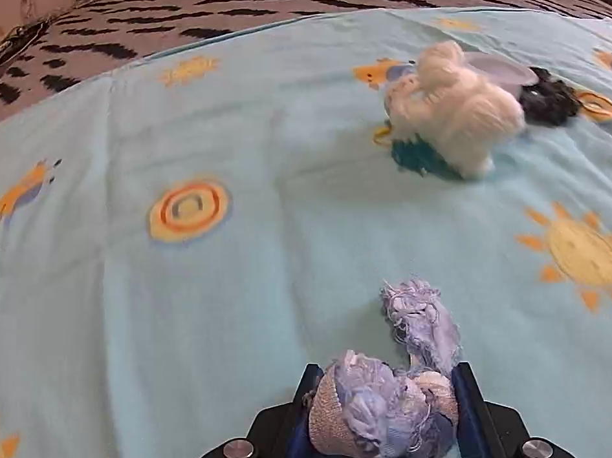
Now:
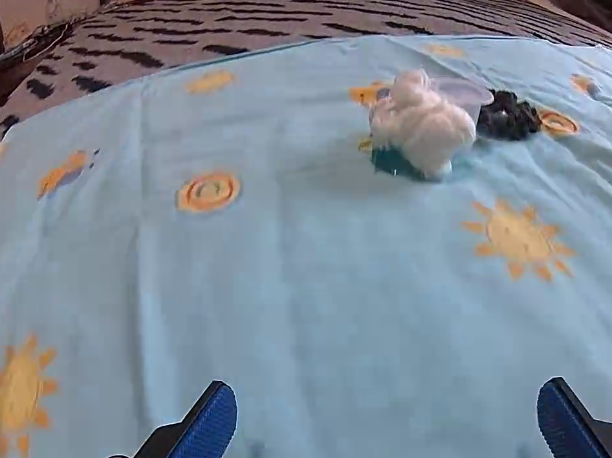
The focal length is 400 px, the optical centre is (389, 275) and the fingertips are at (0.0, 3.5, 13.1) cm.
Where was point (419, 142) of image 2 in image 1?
[458, 132]
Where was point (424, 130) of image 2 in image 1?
[463, 117]
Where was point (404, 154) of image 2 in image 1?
[438, 147]
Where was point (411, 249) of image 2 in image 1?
[461, 278]
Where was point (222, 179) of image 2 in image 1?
[205, 191]
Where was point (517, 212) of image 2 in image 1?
[578, 220]
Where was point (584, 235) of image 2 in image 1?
out of view
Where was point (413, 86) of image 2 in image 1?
[444, 63]
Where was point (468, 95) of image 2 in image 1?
[506, 74]
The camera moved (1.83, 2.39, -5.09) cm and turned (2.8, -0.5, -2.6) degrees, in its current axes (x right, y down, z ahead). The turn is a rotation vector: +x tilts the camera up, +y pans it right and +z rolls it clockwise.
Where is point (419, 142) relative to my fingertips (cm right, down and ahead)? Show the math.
In image 1: (458, 132)
Lens distortion: small
Corrected for the turn = (458, 132) rotated by (-2.8, 0.5, 2.6) degrees = (466, 157)
Disparity in x = 466 - 419 = 47 px
Pixels from centre = 466 - 389 = 77 px
Depth = (focal length * move right - pixels from centre * move ahead) / disparity = (400 * 1.83 - 77 * (-5.09)) / 47 = (732 - (-391.93)) / 47 = 1123.93 / 47 = 23.9 cm
Right of the camera ≈ 1.9 cm
Down from the camera ≈ -8.3 cm
From the fingertips = (right, down, depth) - fingertips = (1.9, -8.3, 23.9) - (0.0, 3.5, 13.1) = (1.9, -11.8, 10.8) cm
Between the fingers? no
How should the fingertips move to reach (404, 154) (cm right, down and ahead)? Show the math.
In image 1: (438, 147)
Lens distortion: small
Corrected for the turn = (438, 147) rotated by (-2.8, 0.5, 2.6) degrees = (446, 170)
Disparity in x = 446 - 404 = 42 px
Pixels from centre = 446 - 389 = 57 px
Depth = (focal length * move right - pixels from centre * move ahead) / disparity = (400 * 1.83 - 57 * (-5.09)) / 42 = (732 - (-290.13)) / 42 = 1022.13 / 42 = 24.3 cm
Right of the camera ≈ 0.9 cm
Down from the camera ≈ -7.6 cm
From the fingertips = (right, down, depth) - fingertips = (0.9, -7.6, 24.3) - (0.0, 3.5, 13.1) = (0.9, -11.1, 11.2) cm
Between the fingers? no
